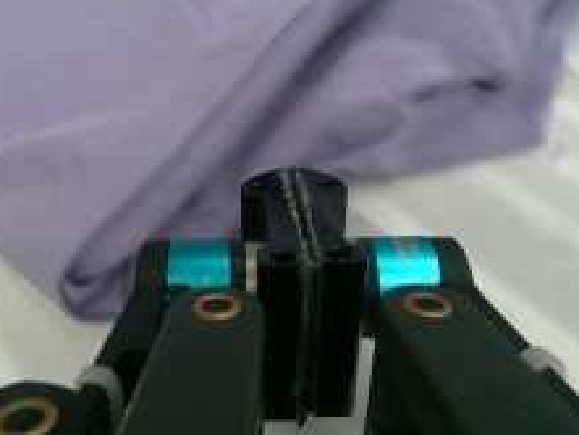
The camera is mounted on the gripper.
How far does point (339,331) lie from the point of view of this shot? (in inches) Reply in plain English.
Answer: The camera is separated from point (339,331) by 3.1 inches.
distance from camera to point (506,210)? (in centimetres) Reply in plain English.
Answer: In this image, the depth of point (506,210) is roughly 11.3 centimetres.
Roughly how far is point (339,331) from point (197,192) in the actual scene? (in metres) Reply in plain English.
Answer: A string stretched from point (339,331) to point (197,192) would measure 0.042 metres.
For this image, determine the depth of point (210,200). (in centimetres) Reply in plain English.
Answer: Point (210,200) has a depth from the camera of 10.7 centimetres.
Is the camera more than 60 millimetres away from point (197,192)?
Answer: Yes
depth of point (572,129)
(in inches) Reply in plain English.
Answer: The camera is separated from point (572,129) by 4.7 inches.
